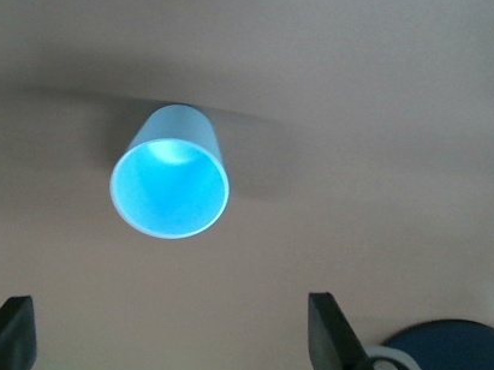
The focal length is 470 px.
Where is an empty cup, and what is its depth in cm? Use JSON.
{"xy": [168, 174], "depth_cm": 37.8}
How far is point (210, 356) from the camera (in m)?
0.49
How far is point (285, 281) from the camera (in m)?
0.44
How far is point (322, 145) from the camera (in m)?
0.38
